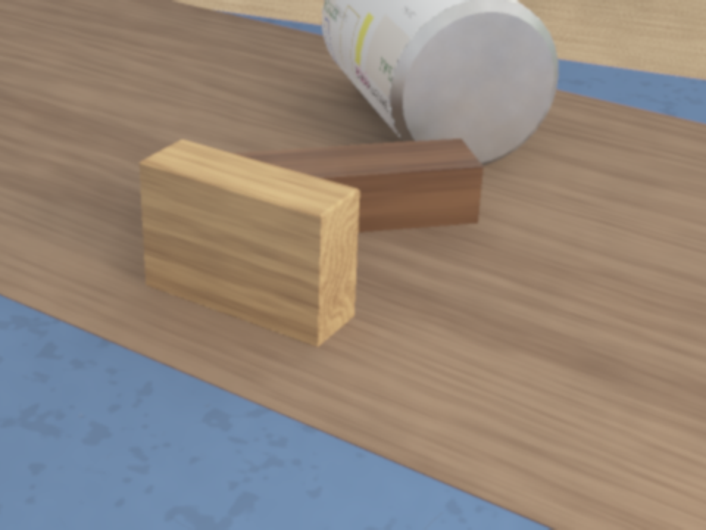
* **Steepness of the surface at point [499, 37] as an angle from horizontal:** 90 deg
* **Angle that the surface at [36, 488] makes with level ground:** 0 deg
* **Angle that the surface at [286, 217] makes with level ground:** 90 deg
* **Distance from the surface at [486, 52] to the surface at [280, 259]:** 155 millimeters
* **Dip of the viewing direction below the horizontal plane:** 29 deg
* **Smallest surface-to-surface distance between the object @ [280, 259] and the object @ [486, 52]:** 104 millimeters
